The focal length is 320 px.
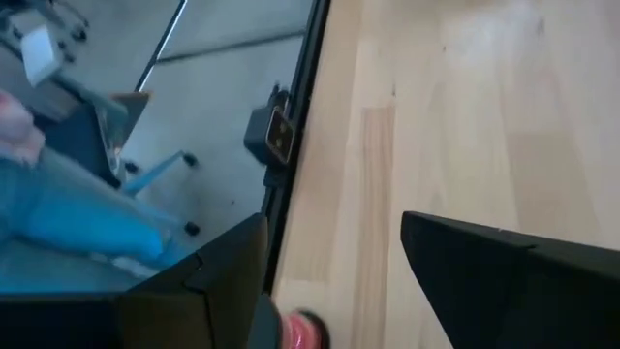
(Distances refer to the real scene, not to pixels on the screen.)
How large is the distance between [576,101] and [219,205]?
129.6 cm

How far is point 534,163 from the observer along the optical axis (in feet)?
0.820

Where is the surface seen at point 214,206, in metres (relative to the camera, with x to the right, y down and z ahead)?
(-0.416, 0.150, 1.390)

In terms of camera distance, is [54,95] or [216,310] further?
[54,95]

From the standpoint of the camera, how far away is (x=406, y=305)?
23.2cm

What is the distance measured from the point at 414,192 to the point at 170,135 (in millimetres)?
1703

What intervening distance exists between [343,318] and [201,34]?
230.9cm

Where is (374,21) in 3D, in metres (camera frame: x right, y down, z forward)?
(0.083, -0.190, 0.396)

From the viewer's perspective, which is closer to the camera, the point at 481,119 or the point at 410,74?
the point at 481,119

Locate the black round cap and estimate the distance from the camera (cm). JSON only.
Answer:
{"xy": [302, 331], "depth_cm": 21.9}

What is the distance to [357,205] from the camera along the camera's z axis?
284mm

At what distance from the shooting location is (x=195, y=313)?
0.054 metres

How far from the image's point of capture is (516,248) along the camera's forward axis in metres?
0.065

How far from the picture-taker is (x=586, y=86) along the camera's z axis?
266 millimetres

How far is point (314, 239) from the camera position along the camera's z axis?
0.282 m

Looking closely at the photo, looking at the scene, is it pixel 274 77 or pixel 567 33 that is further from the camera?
pixel 274 77

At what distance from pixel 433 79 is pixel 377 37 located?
0.332ft

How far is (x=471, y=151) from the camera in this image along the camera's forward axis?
272mm
